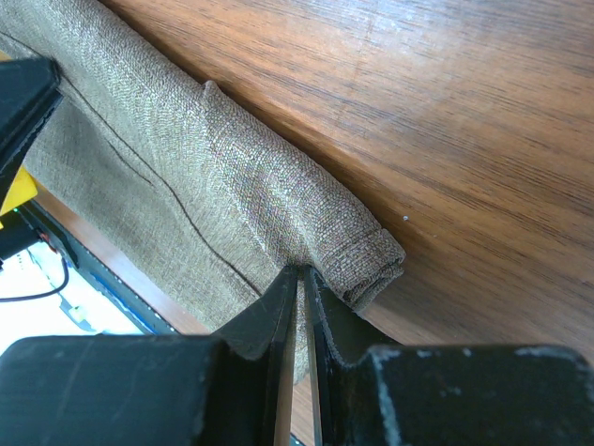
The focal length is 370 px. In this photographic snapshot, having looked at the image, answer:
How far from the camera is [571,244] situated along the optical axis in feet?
0.265

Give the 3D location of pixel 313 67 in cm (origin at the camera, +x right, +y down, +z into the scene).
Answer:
(0.5, -4.2, 9.9)

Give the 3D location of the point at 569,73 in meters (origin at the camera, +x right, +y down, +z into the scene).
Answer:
(0.049, -0.027, 0.065)

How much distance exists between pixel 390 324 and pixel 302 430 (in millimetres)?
262

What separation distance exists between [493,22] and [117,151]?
0.178 m

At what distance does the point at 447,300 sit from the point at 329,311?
1.71 inches

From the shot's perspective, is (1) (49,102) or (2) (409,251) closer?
(2) (409,251)

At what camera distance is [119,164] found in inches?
7.89

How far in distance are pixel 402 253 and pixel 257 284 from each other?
4.7 centimetres

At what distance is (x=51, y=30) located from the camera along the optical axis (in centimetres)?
15.6

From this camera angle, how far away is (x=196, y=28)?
4.68 inches

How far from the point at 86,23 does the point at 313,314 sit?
13.5 centimetres

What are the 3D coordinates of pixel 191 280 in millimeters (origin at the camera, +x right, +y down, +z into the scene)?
(-58, 32, 205)

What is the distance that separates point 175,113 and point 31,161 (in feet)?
0.630

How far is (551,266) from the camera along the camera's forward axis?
0.087m

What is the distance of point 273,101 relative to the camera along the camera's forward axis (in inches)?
4.55

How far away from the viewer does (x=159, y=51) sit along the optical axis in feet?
0.454

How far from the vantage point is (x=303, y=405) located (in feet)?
0.861

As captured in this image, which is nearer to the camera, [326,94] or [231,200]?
[326,94]

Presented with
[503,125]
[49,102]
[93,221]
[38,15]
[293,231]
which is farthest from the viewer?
[93,221]

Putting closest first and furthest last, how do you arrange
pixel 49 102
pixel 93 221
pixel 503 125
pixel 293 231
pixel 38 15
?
pixel 503 125
pixel 293 231
pixel 38 15
pixel 49 102
pixel 93 221

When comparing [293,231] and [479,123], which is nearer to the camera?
[479,123]

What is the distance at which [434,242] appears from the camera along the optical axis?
0.346ft
